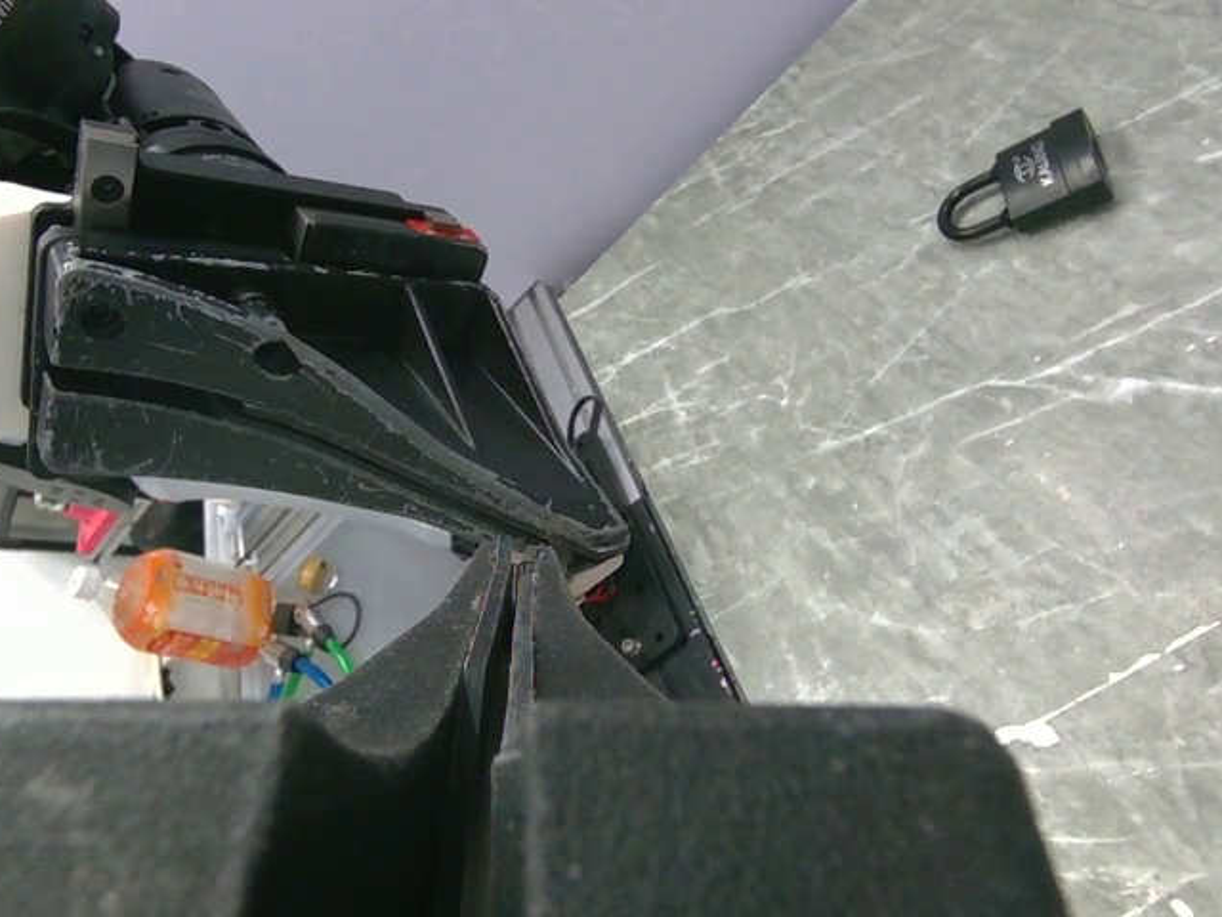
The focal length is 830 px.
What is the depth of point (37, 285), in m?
0.160
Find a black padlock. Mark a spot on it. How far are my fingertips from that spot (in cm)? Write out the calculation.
Where the fingertips would meet: pixel (519, 559), depth ≈ 14.9 cm
Black padlock: pixel (1032, 176), depth ≈ 46.1 cm
Ahead = object depth − fingertip depth = 46.1 − 14.9 = 31.2 cm
Right of the fingertips ≈ 27.6 cm
Down from the fingertips ≈ -17.5 cm
Straight-line distance = √(ahead² + right² + down²) = √(31.2² + 27.6² + (-17.5)²) = 45.2 cm
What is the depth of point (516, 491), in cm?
17.5
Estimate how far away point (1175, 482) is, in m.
0.384
